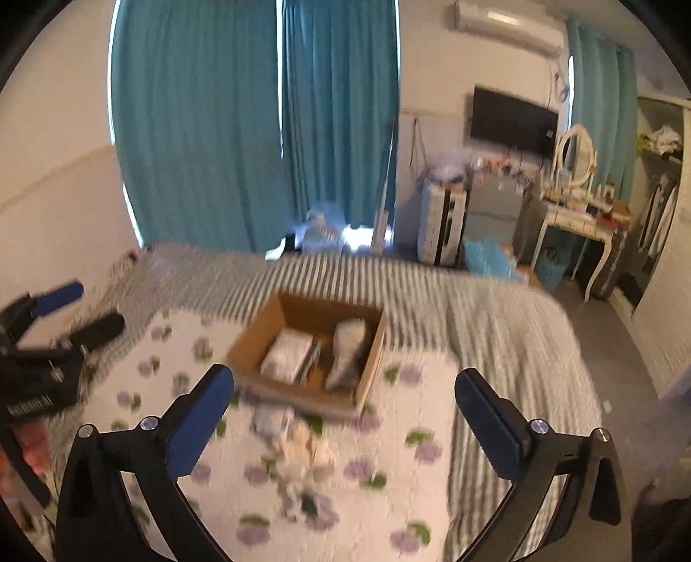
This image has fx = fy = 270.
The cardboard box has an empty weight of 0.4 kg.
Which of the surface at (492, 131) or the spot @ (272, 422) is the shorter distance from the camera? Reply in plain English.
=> I'd say the spot @ (272, 422).
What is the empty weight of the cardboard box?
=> 0.4 kg
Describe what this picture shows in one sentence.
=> A gripper is held open over a bed where a cardboard box and some small items lie, in a bedroom with teal curtains, a wall-mounted TV and a dressing table.
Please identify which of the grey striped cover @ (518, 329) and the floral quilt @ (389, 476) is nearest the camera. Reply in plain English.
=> The floral quilt is nearer.
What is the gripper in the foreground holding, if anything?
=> Nothing
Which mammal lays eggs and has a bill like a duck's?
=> The platypus lays eggs and has a duck-like bill.
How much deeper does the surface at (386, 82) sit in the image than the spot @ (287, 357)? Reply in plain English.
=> 44.8 inches.
